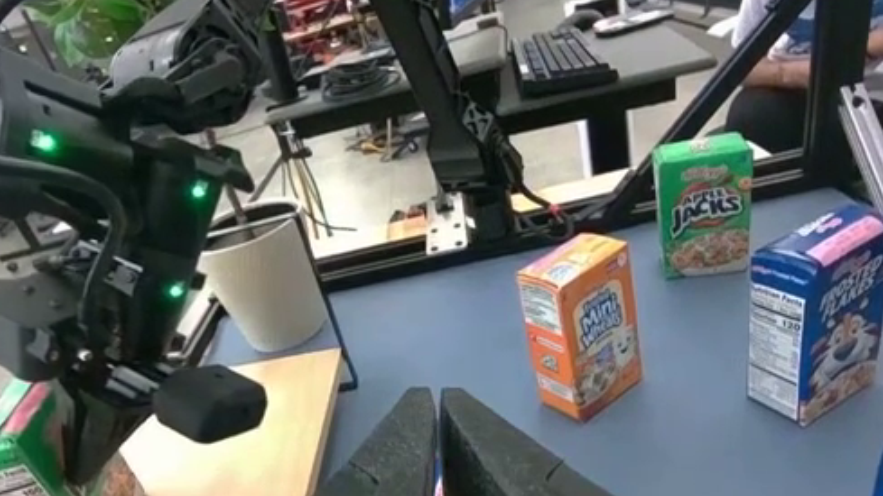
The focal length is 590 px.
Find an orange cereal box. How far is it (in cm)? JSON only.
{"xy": [576, 285], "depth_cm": 39.3}
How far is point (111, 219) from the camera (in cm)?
28.5
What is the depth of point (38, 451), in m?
0.334
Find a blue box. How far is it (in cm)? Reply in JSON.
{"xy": [820, 269], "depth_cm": 32.9}
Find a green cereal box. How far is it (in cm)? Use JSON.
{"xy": [705, 166], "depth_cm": 50.0}
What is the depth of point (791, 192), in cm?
63.3
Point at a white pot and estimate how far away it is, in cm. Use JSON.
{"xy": [259, 269], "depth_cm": 57.7}
